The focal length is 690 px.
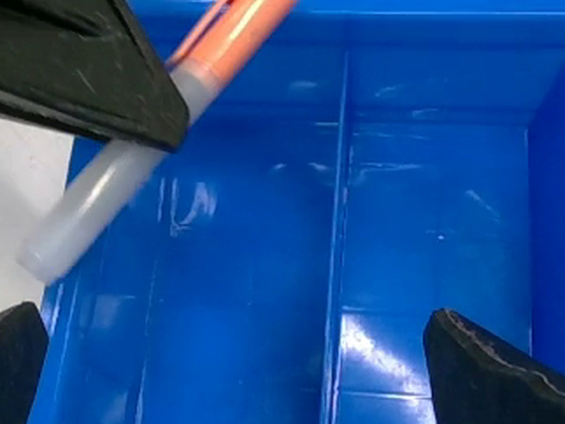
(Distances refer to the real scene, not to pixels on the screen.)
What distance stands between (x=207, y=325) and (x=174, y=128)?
12.7cm

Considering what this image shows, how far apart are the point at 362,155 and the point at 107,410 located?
0.156m

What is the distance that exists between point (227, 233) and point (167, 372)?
2.61 inches

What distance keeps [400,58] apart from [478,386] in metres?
0.179

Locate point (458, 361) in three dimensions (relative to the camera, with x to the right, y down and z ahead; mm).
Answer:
(33, 28, 127)

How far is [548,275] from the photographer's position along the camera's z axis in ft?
0.873

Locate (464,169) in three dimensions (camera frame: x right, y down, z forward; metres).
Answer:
(0.080, -0.019, 0.308)

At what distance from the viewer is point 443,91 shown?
0.290m

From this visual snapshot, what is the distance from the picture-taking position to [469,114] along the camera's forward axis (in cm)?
30.4

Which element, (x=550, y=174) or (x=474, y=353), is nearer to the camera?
(x=474, y=353)

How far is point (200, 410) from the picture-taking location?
0.925 feet

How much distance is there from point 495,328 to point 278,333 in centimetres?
9.0

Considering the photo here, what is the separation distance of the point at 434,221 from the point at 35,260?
176 millimetres

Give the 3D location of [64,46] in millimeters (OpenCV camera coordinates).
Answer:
(-55, -42, 174)

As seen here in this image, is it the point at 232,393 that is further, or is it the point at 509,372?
the point at 232,393

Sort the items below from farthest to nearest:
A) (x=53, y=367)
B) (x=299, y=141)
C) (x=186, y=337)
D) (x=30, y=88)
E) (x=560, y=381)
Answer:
(x=299, y=141) > (x=186, y=337) > (x=53, y=367) > (x=30, y=88) > (x=560, y=381)

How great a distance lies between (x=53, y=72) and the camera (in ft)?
0.566

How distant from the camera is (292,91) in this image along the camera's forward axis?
0.299m

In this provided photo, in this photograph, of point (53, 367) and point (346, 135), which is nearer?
point (53, 367)

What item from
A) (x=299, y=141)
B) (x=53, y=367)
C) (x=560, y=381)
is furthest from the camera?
(x=299, y=141)

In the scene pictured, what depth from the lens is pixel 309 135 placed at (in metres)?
0.321

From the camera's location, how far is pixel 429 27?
0.251 meters

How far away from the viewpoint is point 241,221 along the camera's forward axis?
310 millimetres
